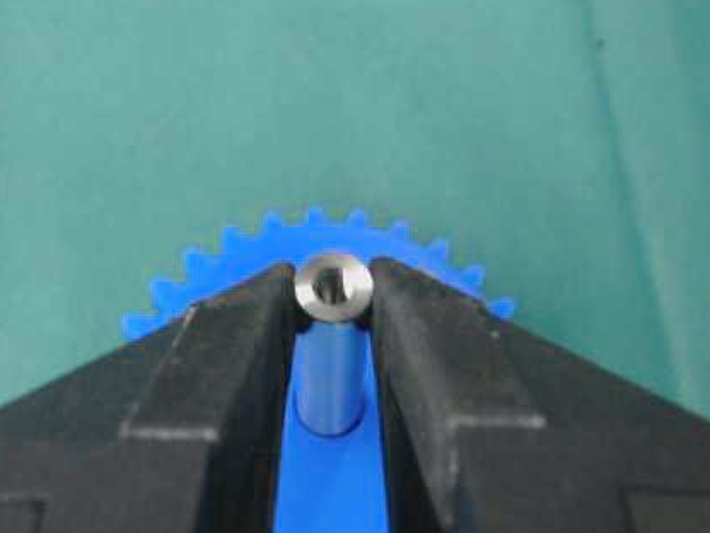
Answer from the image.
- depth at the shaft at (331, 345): 16.6 centimeters
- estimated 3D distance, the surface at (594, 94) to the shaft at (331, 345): 11.7 centimeters
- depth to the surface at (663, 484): 8.4 centimeters
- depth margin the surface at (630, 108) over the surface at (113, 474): 17.1 centimeters
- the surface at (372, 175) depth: 24.3 centimeters
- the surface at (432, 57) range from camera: 25.4 centimeters
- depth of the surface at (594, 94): 25.4 centimeters
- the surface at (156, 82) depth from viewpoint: 24.6 centimeters
